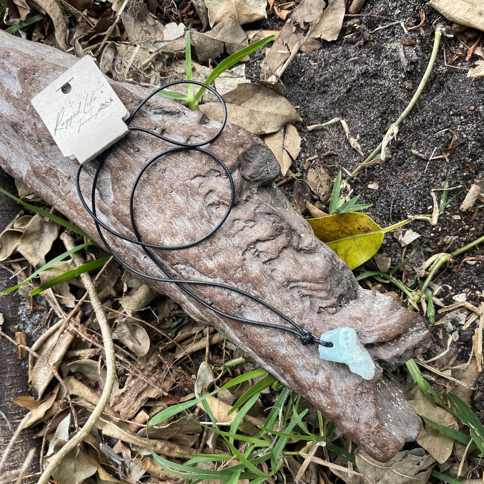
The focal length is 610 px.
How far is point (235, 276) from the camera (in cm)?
36.4
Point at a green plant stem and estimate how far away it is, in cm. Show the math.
Location: (409, 105)
Edges: (348, 182), (441, 32)
Apparent size = sqrt((441 - 348)**2 + (182 - 32)**2) = 176 px
True size ~ 12.2 cm
Depth = focal length * true size / apparent size = 610 * 12.2 / 176 = 42.3 cm
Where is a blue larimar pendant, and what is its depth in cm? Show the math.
Location: (347, 352)
Edges: (325, 333), (374, 374)
Apparent size = sqrt((374 - 325)**2 + (374 - 333)**2) = 64 px
True size ~ 3.6 cm
Depth = focal length * true size / apparent size = 610 * 3.6 / 64 = 34.3 cm
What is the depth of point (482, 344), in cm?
42.2
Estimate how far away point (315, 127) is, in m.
0.45
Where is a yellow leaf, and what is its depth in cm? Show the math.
Location: (351, 235)
Edges: (309, 224), (382, 241)
Apparent size = sqrt((382 - 309)**2 + (241 - 224)**2) = 75 px
True size ~ 5.1 cm
Depth = focal length * true size / apparent size = 610 * 5.1 / 75 = 41.5 cm
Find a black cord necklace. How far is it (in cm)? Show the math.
Location: (151, 247)
Edges: (126, 121), (302, 343)
Apparent size = sqrt((302 - 126)**2 + (343 - 121)**2) = 283 px
True size ~ 17.4 cm
Depth = focal length * true size / apparent size = 610 * 17.4 / 283 = 37.5 cm
